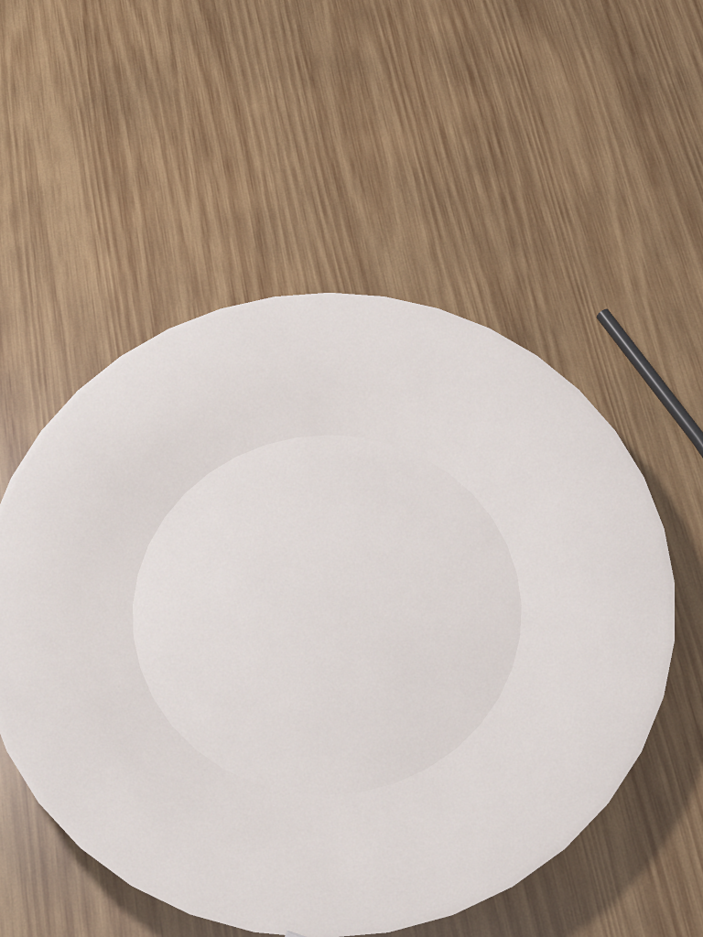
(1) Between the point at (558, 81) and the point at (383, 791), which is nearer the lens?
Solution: the point at (383, 791)
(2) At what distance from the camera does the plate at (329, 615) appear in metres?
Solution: 0.581 m
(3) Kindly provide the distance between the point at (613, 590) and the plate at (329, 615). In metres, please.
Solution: 0.101 m
